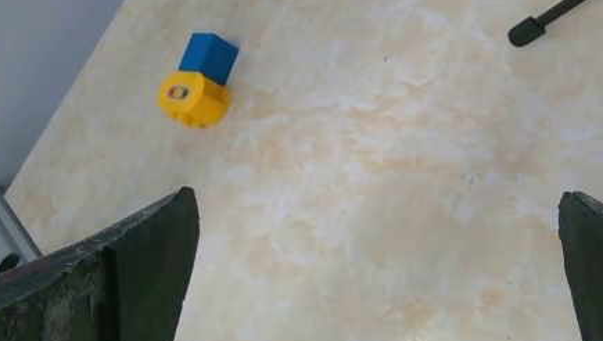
(1) What's the distance between the spot at x=472, y=176 and the spot at x=25, y=115, in mm? A rough figure will do.
Solution: 614 mm
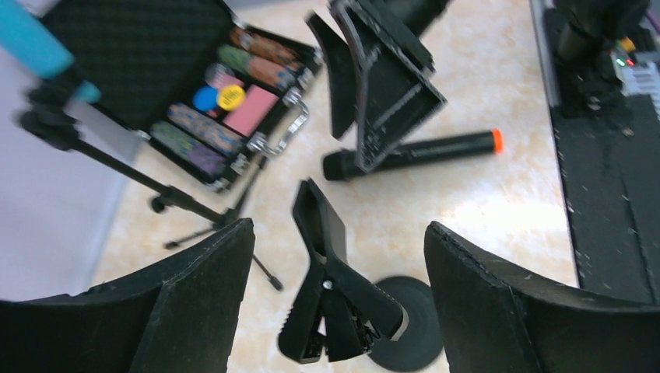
(2) What's the distance between the spot at x=19, y=291 and the spot at x=240, y=78, in mm? A rough figure will do.
Solution: 480 mm
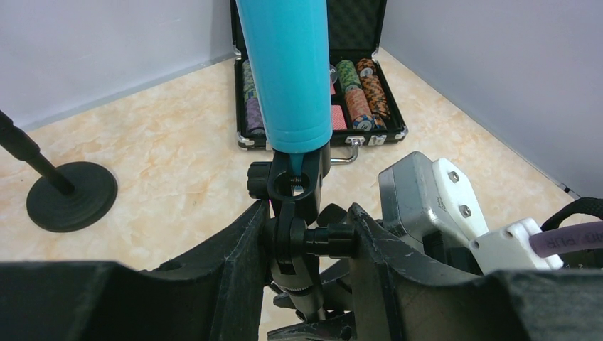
(3) What's the distance between the spot at x=311, y=74 and the spot at x=198, y=215, in mm? A rough figure will do.
Solution: 385 mm
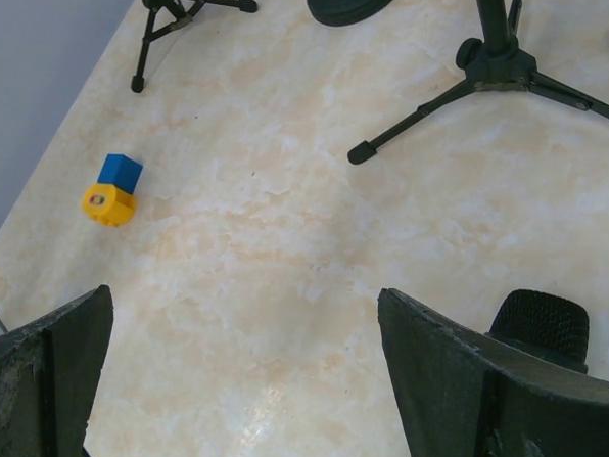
(4) What's the distance between the spot at x=607, y=335 and the spot at x=67, y=23, in mm? A rough figure will do.
Solution: 780 mm
